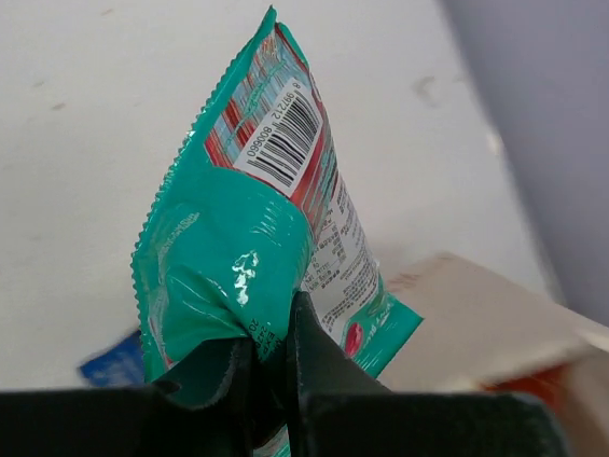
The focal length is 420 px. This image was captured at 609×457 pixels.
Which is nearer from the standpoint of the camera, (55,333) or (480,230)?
(55,333)

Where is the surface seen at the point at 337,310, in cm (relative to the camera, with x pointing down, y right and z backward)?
(3.3, 1.3, -16.7)

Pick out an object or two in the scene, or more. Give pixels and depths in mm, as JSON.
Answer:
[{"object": "teal-and-white snack packet", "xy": [260, 223], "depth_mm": 113}]

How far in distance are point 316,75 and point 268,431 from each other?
0.508 m

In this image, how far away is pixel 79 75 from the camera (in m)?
0.420

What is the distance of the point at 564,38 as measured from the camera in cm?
53.9

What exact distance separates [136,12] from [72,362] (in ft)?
1.216

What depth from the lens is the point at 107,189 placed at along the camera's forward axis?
40.7cm

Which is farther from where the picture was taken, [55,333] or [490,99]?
[490,99]

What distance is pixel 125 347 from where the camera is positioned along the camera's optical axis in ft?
1.200

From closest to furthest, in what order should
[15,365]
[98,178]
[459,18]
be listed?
1. [15,365]
2. [98,178]
3. [459,18]

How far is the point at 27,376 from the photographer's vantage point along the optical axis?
348 mm

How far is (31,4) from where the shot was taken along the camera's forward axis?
41.6 centimetres

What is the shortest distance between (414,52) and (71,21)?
45.7 cm

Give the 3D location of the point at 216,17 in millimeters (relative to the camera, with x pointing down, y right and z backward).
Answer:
(-254, -107, -501)

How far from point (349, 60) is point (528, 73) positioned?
0.256 m

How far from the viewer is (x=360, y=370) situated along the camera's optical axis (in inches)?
3.04

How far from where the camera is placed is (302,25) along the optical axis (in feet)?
1.817
